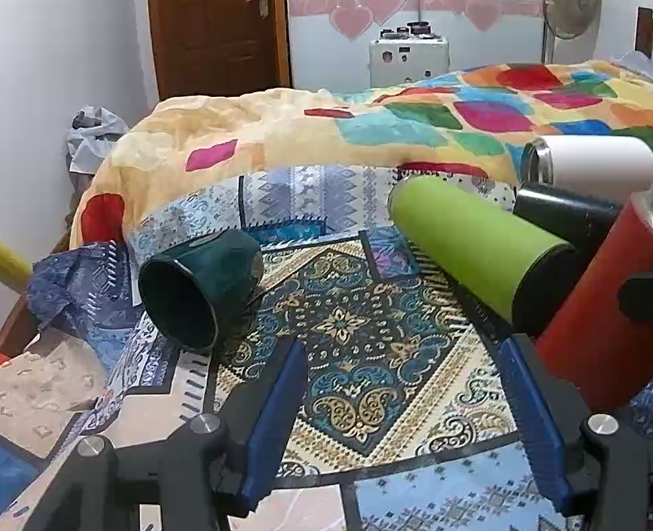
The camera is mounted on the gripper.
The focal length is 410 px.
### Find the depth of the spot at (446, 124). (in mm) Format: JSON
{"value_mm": 728}

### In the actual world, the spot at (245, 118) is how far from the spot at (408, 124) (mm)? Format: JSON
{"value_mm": 358}

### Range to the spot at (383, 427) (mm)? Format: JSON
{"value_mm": 211}

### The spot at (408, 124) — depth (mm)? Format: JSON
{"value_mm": 667}

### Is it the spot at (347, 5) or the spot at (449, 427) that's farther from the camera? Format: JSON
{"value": "spot at (347, 5)"}

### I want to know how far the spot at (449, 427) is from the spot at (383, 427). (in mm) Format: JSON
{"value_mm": 35}

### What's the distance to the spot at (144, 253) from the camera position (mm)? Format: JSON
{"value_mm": 604}

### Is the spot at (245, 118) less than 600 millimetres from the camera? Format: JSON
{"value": false}

